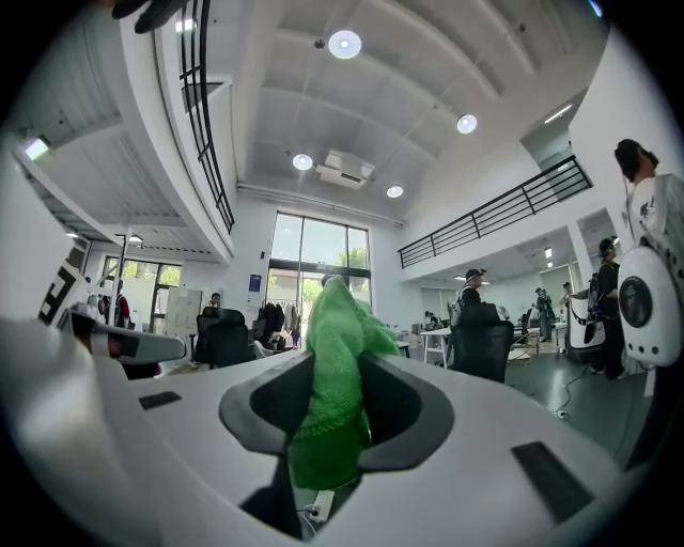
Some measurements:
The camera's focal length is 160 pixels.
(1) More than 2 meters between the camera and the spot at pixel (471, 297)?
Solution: Nope.
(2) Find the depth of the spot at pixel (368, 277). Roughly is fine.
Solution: Approx. 5.7 meters.
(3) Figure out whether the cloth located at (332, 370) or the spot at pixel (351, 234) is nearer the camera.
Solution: The cloth located at (332, 370).
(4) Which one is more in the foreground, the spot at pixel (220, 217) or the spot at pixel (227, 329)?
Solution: The spot at pixel (227, 329).
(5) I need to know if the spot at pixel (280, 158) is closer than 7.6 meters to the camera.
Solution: Yep.
